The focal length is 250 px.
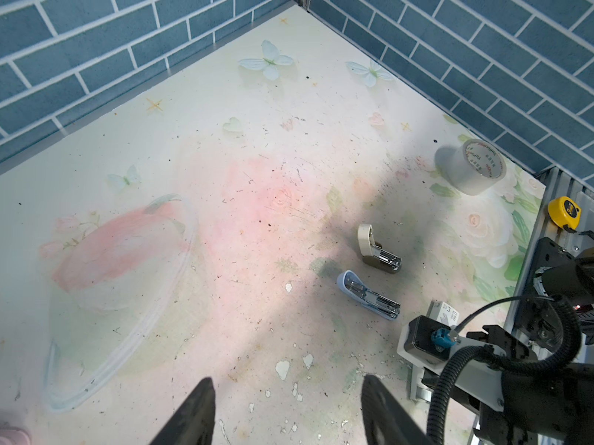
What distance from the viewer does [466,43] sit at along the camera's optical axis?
1.838ft

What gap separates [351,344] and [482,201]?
390 mm

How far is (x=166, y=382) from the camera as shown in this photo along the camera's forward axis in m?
0.278

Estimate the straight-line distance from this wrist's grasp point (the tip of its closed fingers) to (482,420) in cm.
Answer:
24.1

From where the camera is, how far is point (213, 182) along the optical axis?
0.403 meters

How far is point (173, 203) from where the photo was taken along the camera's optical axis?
1.228 ft

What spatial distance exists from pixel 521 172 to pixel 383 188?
1.141ft

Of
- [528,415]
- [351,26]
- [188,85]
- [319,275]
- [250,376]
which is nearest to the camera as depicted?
[528,415]

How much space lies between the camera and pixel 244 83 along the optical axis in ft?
1.678

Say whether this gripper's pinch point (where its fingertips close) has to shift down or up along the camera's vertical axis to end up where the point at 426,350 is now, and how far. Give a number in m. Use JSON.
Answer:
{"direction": "down", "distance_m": 0.052}

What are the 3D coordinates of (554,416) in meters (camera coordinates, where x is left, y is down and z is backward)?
(-0.194, 0.137, -0.186)

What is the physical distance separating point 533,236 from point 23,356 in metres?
0.817

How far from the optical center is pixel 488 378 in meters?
0.223

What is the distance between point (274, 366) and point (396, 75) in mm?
704

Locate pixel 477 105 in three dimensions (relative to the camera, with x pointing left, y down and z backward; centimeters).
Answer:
(-41.1, -24.7, -61.3)

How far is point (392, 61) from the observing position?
67.5 cm

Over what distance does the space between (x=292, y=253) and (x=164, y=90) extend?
1.191ft

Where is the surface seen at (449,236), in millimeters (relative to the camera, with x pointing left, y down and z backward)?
(-271, 25, -460)

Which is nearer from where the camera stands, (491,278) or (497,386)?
(497,386)

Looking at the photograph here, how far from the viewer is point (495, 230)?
490mm

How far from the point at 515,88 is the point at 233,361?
71.4 centimetres

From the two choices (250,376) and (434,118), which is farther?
(434,118)

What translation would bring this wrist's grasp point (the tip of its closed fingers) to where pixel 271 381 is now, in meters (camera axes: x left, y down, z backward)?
(0.028, 0.130, -0.212)

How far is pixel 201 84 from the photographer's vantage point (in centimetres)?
48.6

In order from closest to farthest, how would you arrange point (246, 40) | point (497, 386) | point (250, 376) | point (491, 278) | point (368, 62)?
1. point (497, 386)
2. point (250, 376)
3. point (491, 278)
4. point (246, 40)
5. point (368, 62)

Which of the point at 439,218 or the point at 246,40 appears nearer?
the point at 439,218

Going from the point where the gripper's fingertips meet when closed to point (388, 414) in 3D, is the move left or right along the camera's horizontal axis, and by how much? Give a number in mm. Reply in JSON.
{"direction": "right", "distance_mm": 31}
